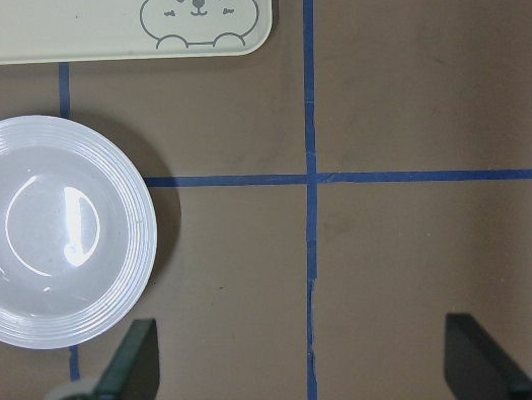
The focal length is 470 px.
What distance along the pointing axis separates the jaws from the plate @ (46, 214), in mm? 310 mm
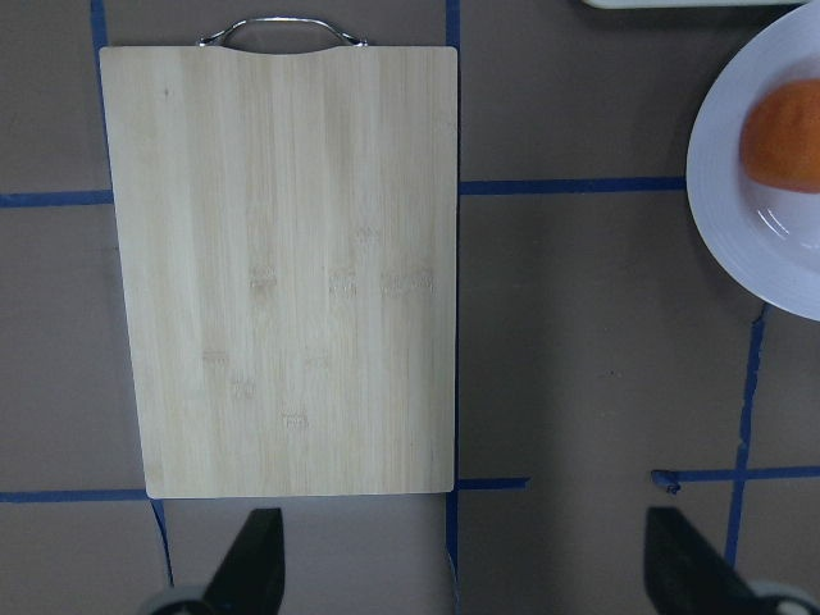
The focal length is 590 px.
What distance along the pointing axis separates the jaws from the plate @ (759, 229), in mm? 295 mm
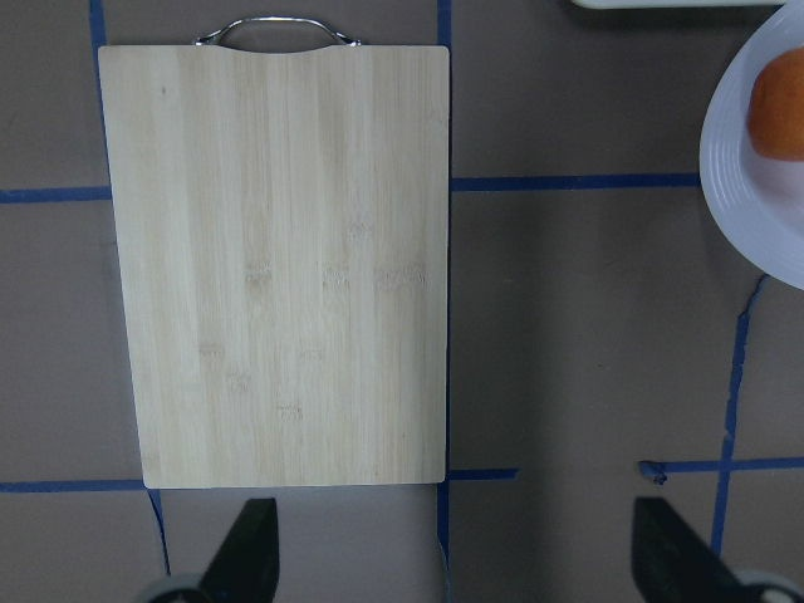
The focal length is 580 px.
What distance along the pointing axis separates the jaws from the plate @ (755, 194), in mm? 292 mm
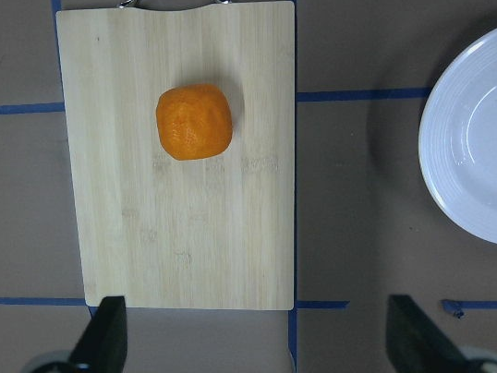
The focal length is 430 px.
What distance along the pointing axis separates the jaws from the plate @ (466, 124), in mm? 274 mm
